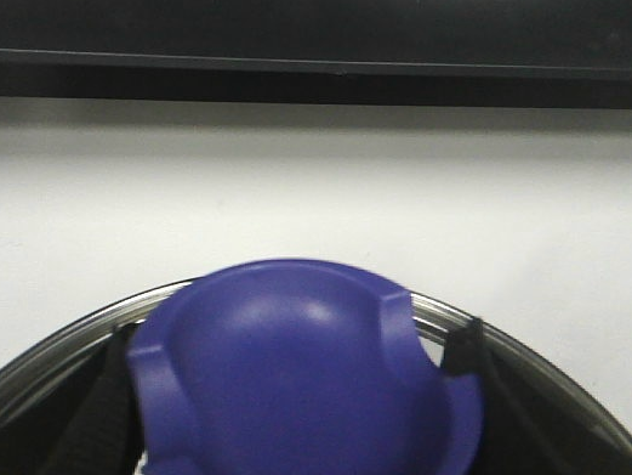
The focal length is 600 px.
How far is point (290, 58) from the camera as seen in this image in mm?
302

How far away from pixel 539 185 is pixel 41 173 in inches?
12.83

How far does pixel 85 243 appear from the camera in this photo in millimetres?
375

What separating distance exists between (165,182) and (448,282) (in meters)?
0.209

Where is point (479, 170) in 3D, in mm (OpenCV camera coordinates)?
(111, -46, 408)

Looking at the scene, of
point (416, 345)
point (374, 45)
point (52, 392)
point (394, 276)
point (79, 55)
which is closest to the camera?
point (52, 392)

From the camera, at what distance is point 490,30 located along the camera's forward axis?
0.331 metres

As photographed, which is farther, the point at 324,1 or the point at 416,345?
the point at 324,1

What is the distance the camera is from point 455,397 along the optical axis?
102mm

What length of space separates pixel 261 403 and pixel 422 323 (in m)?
0.057

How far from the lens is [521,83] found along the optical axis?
32.3 cm

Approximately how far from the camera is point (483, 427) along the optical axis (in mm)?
96

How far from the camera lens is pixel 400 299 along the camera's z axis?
0.389ft

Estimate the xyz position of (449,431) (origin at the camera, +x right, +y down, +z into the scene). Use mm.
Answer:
(21, 30, 98)

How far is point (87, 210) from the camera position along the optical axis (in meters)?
0.368

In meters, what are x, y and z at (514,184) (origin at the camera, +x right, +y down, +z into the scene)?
(0.137, -0.037, 0.416)

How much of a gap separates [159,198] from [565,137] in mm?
275

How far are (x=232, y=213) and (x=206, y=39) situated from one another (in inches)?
4.83

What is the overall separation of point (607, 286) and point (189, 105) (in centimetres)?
32.9

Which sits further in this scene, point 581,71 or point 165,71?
point 581,71

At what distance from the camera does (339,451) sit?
105 millimetres

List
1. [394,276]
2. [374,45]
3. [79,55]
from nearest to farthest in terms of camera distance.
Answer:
1. [79,55]
2. [374,45]
3. [394,276]

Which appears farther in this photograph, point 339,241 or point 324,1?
point 339,241
